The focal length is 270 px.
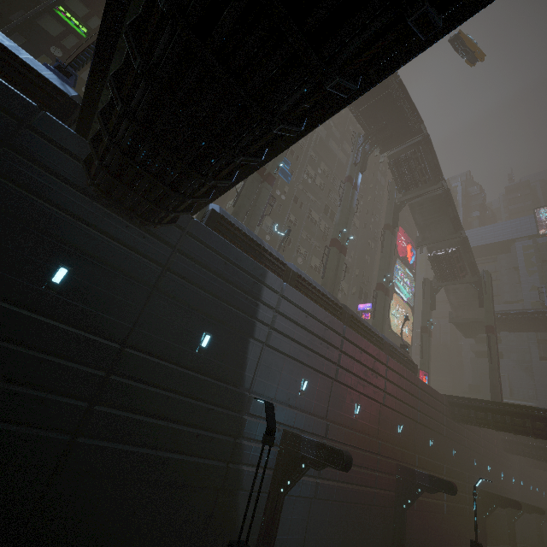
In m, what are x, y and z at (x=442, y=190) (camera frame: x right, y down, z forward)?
(21.51, -10.62, 34.84)

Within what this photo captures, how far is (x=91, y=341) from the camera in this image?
892 centimetres

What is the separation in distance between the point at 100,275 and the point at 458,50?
42.9m

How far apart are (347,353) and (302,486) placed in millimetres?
7719

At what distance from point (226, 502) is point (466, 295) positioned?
140ft

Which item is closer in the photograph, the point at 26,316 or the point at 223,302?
the point at 26,316

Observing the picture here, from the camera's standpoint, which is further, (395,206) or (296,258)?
(395,206)

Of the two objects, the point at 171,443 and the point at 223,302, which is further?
the point at 223,302

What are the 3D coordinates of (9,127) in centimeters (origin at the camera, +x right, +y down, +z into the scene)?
(-816, -451, 847)

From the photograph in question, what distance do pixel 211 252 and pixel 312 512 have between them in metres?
14.2

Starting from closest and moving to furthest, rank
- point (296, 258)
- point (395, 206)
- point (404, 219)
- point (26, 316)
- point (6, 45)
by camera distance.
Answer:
point (26, 316)
point (6, 45)
point (296, 258)
point (395, 206)
point (404, 219)

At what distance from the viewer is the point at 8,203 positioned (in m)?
8.14

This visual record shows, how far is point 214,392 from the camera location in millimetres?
11430

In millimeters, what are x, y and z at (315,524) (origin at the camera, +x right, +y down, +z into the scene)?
(2186, 12962, 14133)

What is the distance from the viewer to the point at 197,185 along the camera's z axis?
25.4 ft

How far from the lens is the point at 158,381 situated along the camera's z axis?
10078 mm

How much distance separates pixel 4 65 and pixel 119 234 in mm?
6360

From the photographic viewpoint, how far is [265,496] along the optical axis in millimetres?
12461

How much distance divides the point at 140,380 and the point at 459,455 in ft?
110

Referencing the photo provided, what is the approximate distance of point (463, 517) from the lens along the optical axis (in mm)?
26312

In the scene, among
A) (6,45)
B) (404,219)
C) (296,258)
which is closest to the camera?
(6,45)

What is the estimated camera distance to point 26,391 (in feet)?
25.4

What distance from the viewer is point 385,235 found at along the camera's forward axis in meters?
35.2
